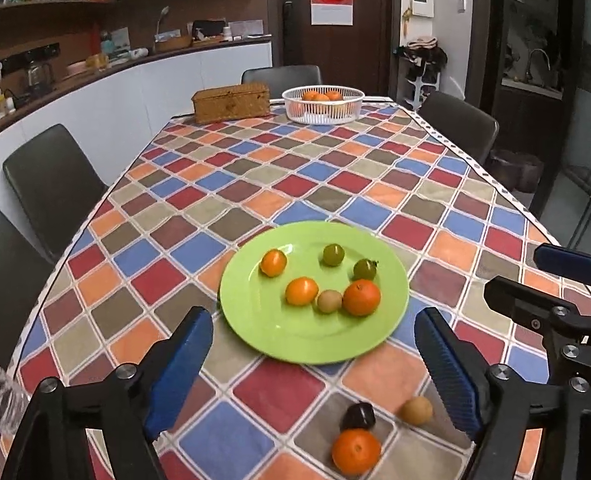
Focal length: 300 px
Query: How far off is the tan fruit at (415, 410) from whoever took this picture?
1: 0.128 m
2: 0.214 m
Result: 2
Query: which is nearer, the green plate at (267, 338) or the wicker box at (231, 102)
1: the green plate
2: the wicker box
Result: 1
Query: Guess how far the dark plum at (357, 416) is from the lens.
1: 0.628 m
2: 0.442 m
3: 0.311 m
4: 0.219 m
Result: 4
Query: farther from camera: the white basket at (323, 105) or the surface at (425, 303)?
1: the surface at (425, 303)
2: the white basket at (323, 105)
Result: 2
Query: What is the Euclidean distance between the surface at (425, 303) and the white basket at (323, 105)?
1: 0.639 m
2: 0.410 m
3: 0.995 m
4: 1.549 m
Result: 1
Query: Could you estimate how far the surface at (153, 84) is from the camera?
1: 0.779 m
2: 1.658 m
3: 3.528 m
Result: 2
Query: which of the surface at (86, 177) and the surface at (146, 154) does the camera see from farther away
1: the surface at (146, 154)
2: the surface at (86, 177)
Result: 2
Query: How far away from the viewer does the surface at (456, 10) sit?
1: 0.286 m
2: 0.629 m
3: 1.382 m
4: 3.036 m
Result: 3
